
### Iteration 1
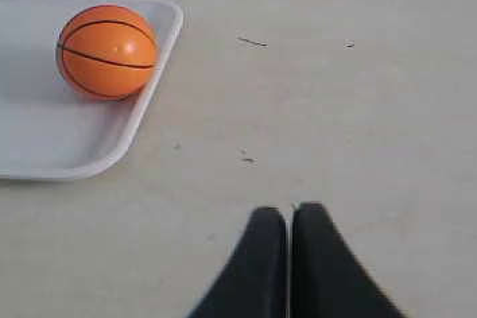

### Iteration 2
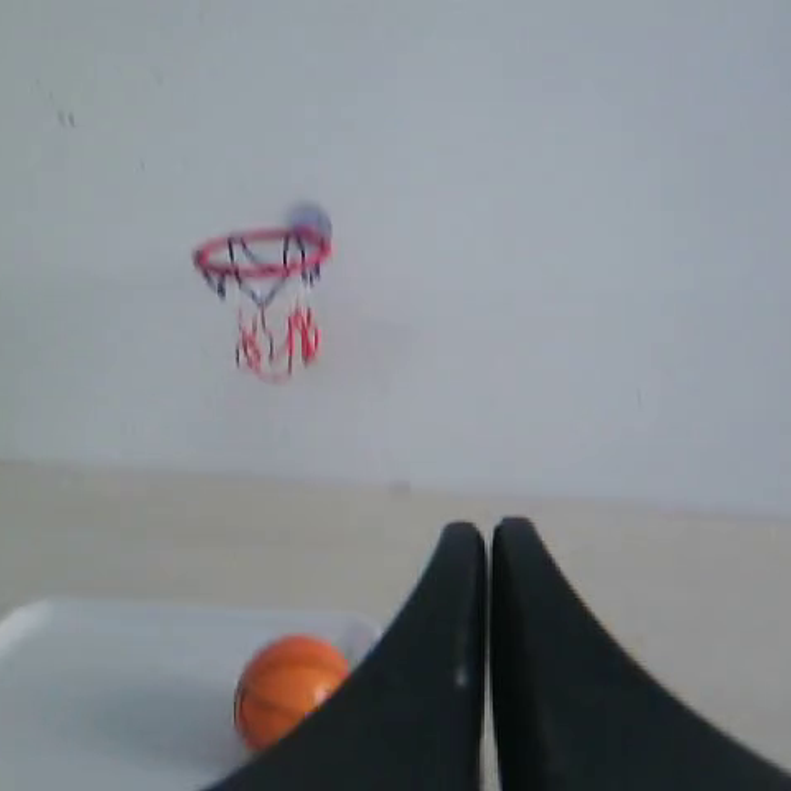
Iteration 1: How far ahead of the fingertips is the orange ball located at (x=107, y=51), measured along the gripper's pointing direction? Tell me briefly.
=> About 272 millimetres along the axis.
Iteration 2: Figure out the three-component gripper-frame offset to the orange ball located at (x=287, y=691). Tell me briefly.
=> Looks like 97 millimetres left, 224 millimetres down and 225 millimetres forward.
